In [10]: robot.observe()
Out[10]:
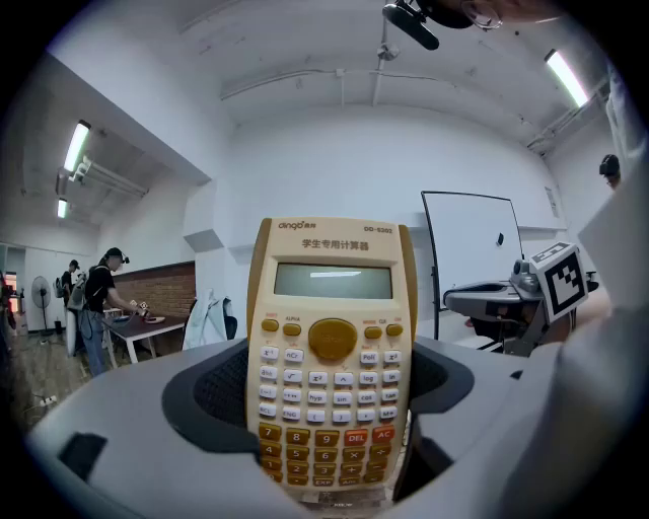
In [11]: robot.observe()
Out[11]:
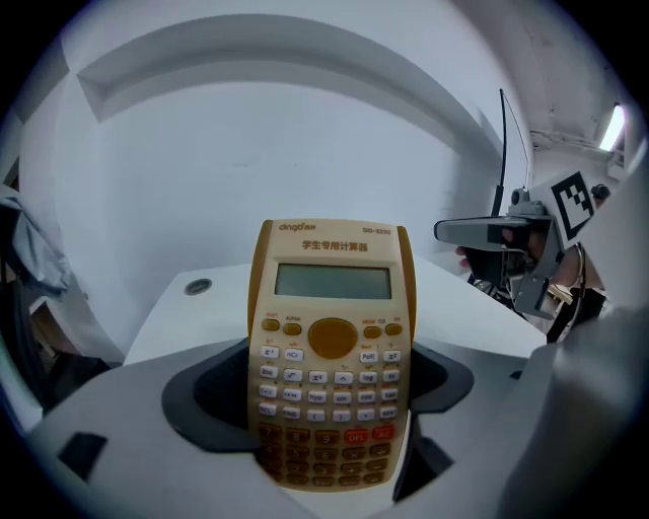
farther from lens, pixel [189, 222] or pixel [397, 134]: Pixel [397, 134]
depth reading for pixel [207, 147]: 34 centimeters
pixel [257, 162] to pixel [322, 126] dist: 26 centimeters
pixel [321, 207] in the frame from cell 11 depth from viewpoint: 55 centimeters
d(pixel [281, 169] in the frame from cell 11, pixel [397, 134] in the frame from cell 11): 53 centimeters
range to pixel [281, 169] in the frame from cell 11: 45 centimeters
